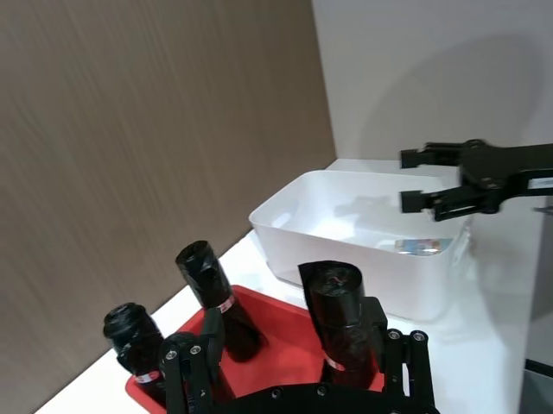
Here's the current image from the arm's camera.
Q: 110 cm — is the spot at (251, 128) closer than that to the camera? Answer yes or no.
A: yes
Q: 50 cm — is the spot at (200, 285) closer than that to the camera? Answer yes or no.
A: yes
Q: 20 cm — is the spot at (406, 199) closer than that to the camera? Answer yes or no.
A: no
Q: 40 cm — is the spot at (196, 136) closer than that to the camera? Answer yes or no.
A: no
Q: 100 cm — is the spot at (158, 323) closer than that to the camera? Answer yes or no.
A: yes
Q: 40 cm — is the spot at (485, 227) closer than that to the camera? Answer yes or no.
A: no
